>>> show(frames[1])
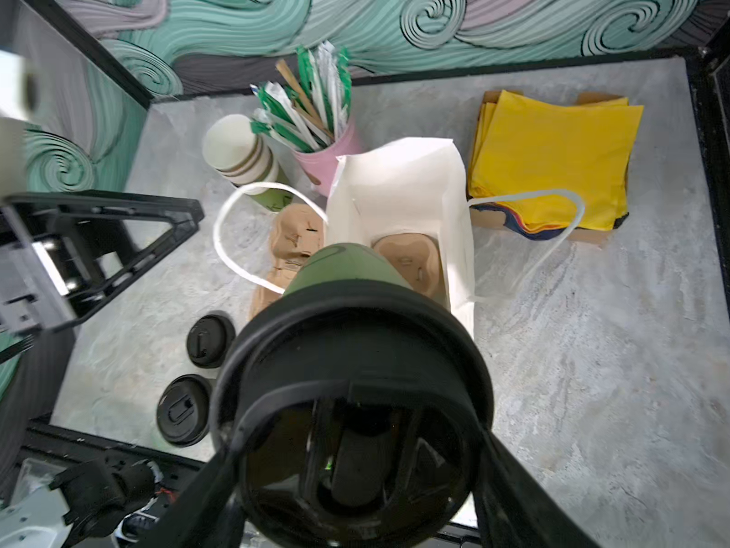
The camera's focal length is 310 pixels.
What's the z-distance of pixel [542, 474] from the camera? 420 mm
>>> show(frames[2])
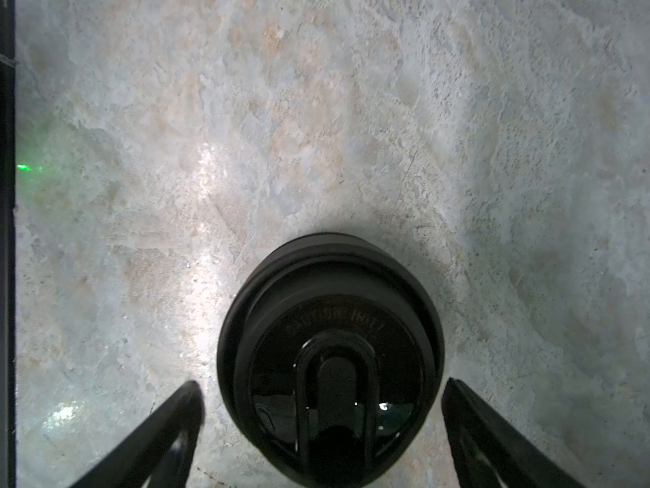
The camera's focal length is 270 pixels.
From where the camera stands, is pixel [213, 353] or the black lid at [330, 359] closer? The black lid at [330, 359]
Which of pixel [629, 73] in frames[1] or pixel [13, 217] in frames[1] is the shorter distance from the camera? Pixel [13, 217] in frames[1]
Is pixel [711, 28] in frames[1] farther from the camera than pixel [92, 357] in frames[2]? Yes
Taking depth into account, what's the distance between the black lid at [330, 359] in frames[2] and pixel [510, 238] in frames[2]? 118 mm
